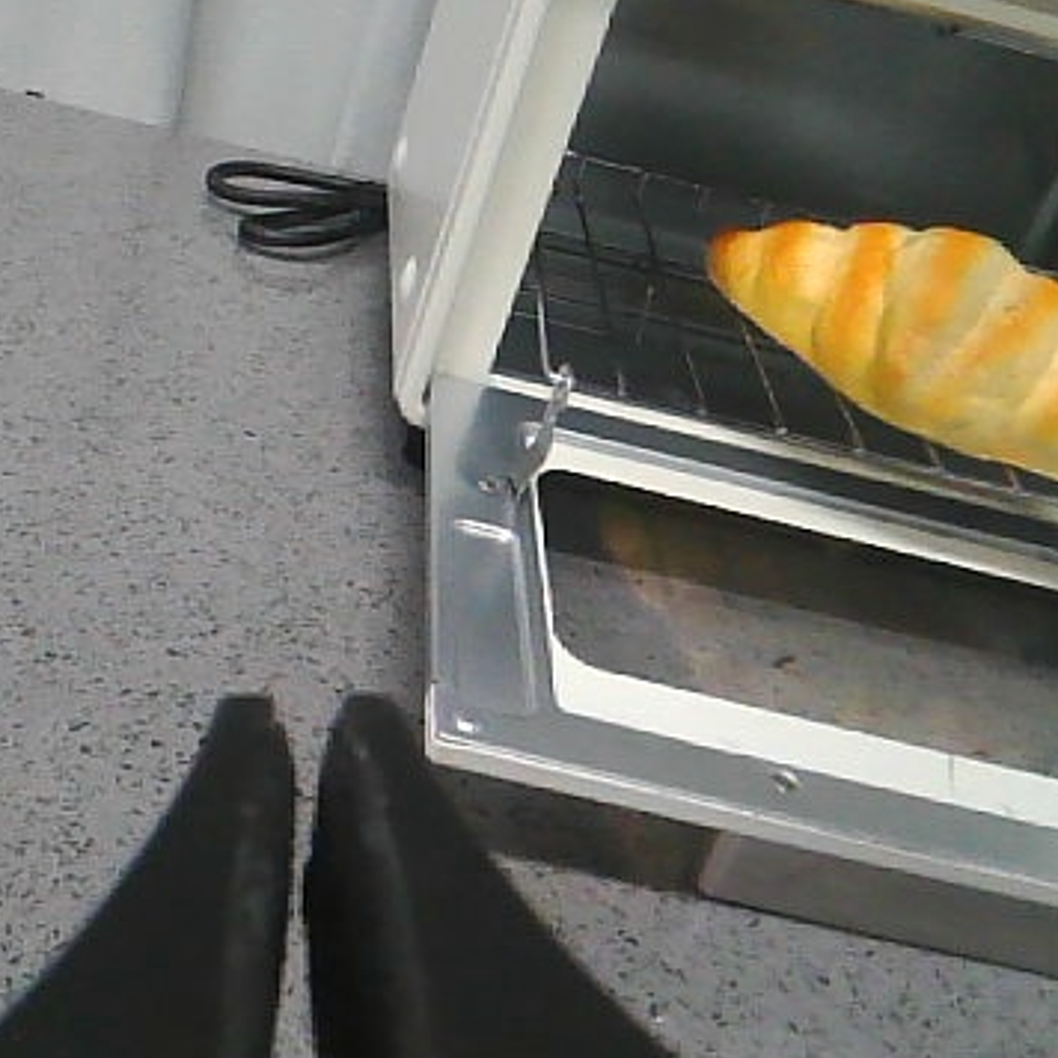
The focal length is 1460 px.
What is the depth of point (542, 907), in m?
0.333
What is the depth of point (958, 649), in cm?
46.5
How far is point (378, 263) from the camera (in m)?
0.626
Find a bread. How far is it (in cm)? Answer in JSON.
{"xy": [928, 328], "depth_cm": 40.8}
